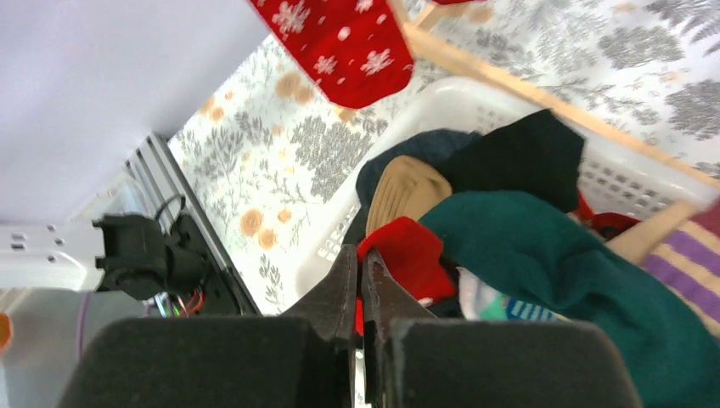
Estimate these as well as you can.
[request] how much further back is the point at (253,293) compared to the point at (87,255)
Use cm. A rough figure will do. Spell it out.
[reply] eleven centimetres
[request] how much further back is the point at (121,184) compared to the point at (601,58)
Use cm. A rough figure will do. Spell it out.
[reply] twenty-seven centimetres
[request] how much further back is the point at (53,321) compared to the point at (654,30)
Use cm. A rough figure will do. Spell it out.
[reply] twenty-four centimetres
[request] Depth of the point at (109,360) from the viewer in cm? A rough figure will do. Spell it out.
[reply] three centimetres
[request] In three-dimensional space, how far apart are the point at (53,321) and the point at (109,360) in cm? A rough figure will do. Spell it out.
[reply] eighty centimetres
